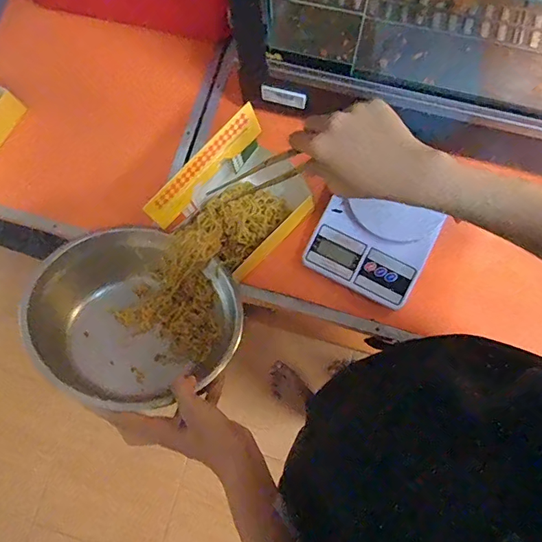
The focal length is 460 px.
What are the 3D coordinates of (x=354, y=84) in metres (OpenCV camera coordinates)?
(0.100, -0.224, 0.554)

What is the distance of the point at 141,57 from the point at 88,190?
0.762ft

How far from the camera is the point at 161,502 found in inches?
55.26

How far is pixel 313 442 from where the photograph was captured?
55.2 cm

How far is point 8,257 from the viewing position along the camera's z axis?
5.671ft

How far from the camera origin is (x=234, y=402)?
131.9 centimetres

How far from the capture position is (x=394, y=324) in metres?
0.635

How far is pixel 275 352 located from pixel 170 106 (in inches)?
33.56

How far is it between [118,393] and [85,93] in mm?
490

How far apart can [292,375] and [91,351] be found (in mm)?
907

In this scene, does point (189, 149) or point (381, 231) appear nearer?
point (381, 231)

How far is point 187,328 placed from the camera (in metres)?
0.578

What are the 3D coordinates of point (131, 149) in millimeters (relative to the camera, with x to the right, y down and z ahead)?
(-239, -208, 777)

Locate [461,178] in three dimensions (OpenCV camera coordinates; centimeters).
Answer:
(16.2, -7.9, 39.4)

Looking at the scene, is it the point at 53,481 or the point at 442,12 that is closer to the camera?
the point at 442,12

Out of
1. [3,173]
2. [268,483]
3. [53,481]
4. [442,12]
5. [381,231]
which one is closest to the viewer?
[268,483]

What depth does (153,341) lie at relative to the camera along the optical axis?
567 mm

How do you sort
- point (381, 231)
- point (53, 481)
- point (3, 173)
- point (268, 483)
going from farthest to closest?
point (53, 481)
point (3, 173)
point (381, 231)
point (268, 483)

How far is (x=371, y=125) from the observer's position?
40.0 cm

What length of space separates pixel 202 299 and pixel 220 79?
13.31 inches

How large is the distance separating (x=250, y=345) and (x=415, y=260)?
0.849 m

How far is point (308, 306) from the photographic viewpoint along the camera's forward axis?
0.640 meters

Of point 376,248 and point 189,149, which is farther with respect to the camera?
point 189,149
